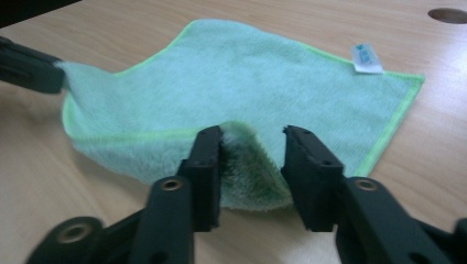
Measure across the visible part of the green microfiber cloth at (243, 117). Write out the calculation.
Physical size ≈ 25.8 cm
Opposite edges: (58, 63), (377, 157)
Apparent size = √((377 - 58)² + (157 - 63)²) = 333 px
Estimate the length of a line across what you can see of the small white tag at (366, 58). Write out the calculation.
Physical size ≈ 2.6 cm
Opposite edges: (353, 58), (378, 58)
Apparent size = 378 - 353 = 25 px
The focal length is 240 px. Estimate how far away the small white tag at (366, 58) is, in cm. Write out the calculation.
Depth = focal length · physical size / apparent size = 240 · 2.6 / 25 = 25.0 cm
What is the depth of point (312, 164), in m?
0.08
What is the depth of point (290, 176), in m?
0.10
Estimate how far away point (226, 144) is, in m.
0.10
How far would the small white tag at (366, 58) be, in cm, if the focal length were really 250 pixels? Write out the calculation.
Depth = focal length · physical size / apparent size = 250 · 2.6 / 25 = 26.0 cm
